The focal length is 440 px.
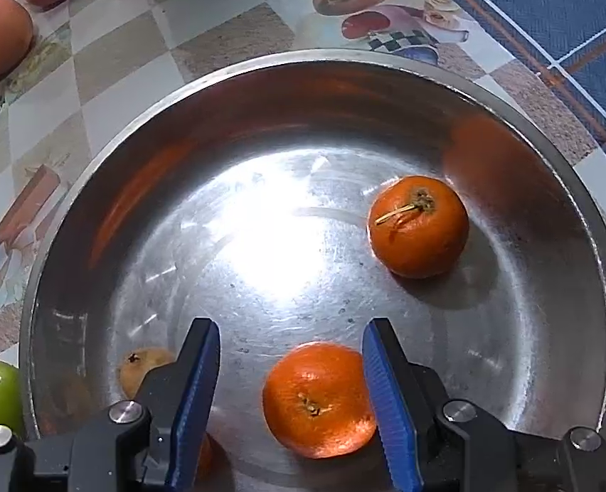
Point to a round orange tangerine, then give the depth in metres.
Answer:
[319, 400], 0.128 metres

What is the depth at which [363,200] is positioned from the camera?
18.2 centimetres

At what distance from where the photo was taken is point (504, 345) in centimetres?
15.0

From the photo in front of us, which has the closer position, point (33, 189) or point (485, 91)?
point (485, 91)

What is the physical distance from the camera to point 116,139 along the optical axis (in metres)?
0.18

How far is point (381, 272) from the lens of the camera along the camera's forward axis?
6.75 inches

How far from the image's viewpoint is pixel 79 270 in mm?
181

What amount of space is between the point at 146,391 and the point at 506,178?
14.2cm

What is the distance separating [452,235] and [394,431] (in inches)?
3.02

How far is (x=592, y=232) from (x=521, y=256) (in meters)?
0.03

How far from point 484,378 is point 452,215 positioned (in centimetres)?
6.3

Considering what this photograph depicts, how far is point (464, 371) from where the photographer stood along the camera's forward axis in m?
0.15

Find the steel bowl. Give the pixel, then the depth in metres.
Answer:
(525, 335), 0.148 metres

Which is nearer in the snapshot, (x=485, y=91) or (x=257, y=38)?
(x=485, y=91)

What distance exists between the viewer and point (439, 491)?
68 mm

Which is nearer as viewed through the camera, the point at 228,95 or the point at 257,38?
the point at 228,95

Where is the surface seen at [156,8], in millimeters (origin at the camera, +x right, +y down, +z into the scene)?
(-102, -166, 261)

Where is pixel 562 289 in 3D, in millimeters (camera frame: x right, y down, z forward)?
(93, 17, 137)

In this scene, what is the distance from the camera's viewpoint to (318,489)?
149mm
